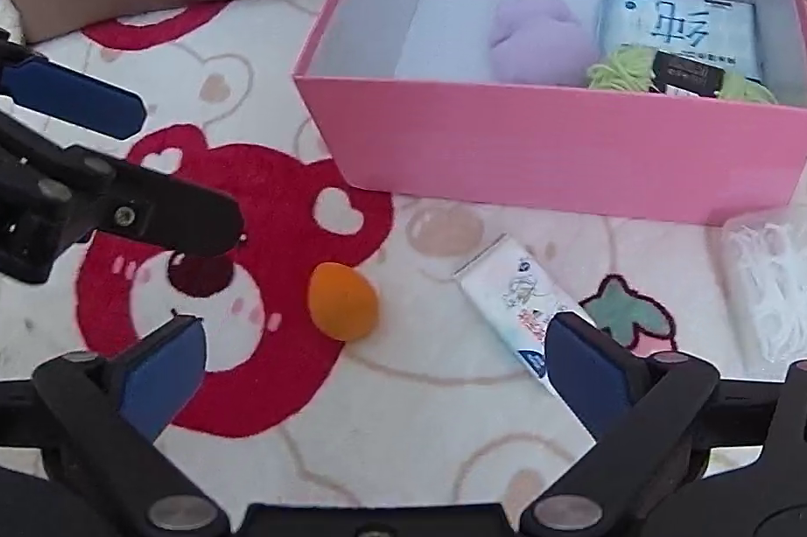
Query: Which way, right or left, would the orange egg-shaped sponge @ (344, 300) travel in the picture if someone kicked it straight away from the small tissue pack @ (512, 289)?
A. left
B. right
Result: A. left
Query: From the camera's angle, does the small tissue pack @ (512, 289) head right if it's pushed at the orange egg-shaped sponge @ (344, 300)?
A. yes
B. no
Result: B. no
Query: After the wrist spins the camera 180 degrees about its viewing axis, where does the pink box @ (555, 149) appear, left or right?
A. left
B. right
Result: A. left
